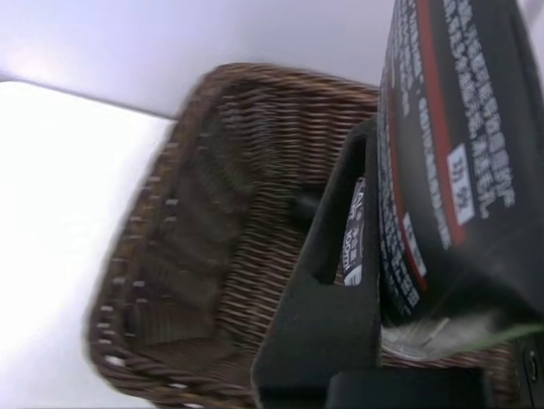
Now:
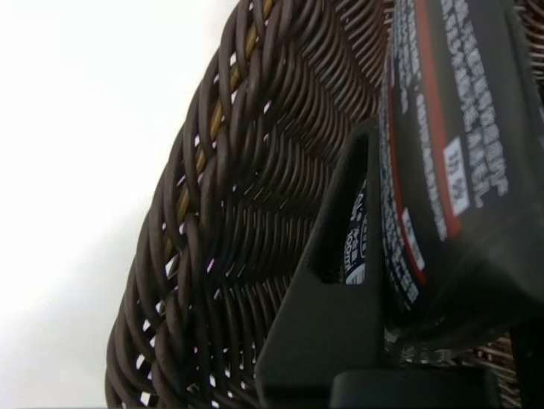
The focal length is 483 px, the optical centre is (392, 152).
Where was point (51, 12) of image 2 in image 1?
[23, 165]
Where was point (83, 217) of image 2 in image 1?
[42, 299]
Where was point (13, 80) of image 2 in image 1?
out of view
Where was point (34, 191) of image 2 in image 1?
[5, 285]
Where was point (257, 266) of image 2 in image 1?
[164, 295]
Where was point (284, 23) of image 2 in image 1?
[179, 163]
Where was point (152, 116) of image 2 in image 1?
[94, 229]
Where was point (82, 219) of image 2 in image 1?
[40, 301]
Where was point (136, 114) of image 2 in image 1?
[82, 228]
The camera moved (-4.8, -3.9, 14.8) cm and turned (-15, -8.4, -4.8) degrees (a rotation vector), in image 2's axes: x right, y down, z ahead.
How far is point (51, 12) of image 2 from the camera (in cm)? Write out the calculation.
Match in image 1: (23, 165)
Lens distortion: too large to triangulate
Estimated depth: about 25.5 cm
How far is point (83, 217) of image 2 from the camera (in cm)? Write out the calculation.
Match in image 1: (42, 299)
Lens distortion: too large to triangulate
Estimated depth: about 22.3 cm
